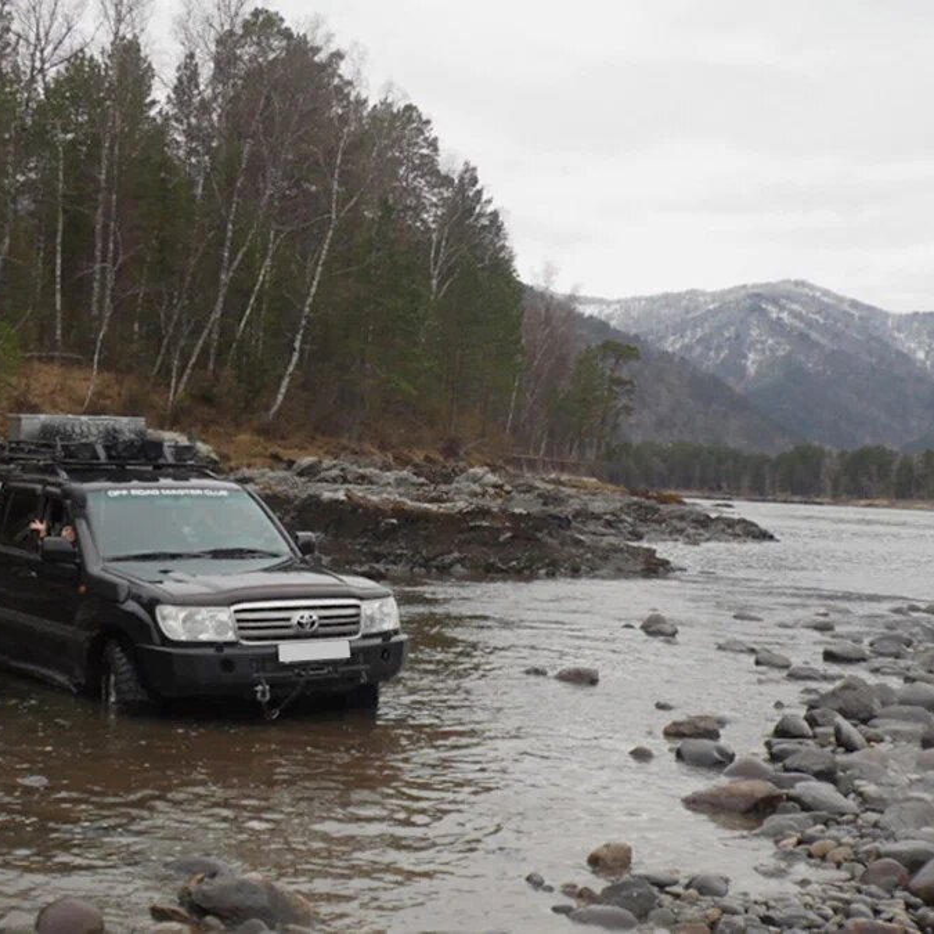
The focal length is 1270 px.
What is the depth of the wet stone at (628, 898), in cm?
572.7
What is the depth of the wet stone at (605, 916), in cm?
550.4
